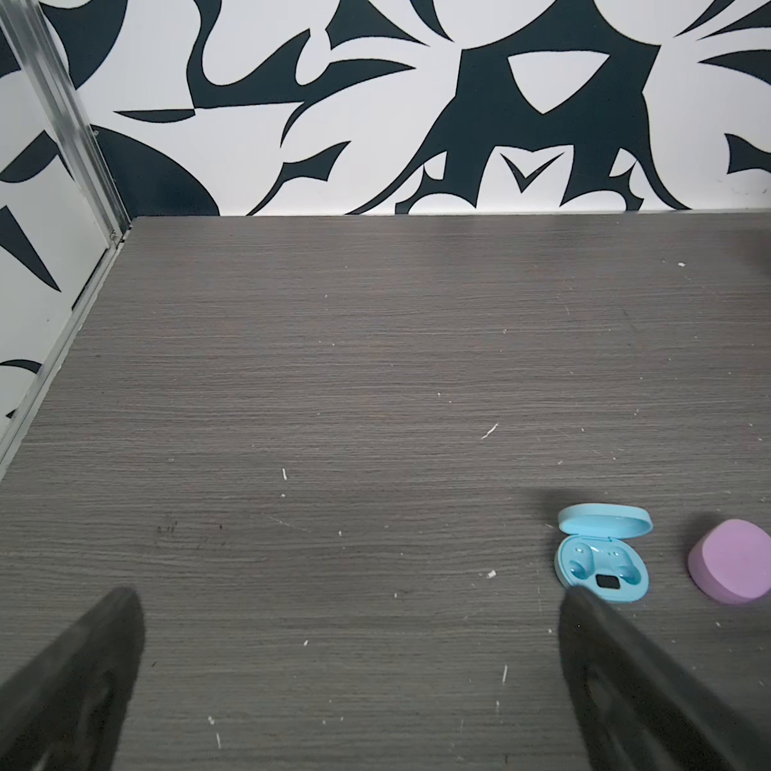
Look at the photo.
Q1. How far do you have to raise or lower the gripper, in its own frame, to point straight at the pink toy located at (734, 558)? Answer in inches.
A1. down by 6.0in

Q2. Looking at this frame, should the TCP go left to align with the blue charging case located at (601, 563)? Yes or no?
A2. no

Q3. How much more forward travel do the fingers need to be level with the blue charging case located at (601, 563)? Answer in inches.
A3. 5.9in

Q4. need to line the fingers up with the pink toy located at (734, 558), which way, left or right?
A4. right

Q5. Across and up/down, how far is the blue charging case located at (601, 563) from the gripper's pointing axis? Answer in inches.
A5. right by 7.2in, down by 6.4in

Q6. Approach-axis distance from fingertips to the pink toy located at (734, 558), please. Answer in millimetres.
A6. 147mm

